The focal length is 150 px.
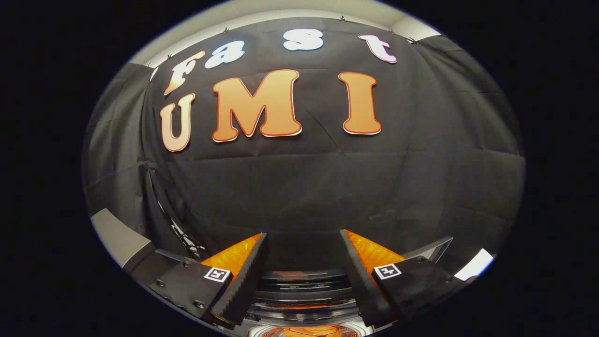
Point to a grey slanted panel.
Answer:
(117,238)

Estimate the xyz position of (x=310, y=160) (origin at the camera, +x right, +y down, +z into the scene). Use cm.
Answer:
(2.8, -6.3, 59.7)

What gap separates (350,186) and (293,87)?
52.3 centimetres

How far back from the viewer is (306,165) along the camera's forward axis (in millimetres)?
602

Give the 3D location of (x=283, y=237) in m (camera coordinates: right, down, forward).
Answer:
(-0.099, 0.356, 0.703)

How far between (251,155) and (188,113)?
0.466 m

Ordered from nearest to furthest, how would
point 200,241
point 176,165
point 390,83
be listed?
1. point 390,83
2. point 176,165
3. point 200,241

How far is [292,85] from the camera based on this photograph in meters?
0.520

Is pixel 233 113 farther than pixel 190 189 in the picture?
No

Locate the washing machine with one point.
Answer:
(304, 292)

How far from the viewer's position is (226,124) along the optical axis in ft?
1.862

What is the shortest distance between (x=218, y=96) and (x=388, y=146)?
80.1 cm

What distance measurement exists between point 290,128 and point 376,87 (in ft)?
1.433

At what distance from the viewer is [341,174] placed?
23.87 inches

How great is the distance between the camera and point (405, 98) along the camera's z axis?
51.0cm

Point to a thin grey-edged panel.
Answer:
[437,245]

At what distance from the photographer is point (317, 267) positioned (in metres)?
0.761

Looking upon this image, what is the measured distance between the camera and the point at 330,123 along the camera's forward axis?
557mm

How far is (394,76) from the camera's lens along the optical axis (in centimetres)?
49.0

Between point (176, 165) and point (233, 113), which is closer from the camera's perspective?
point (233, 113)
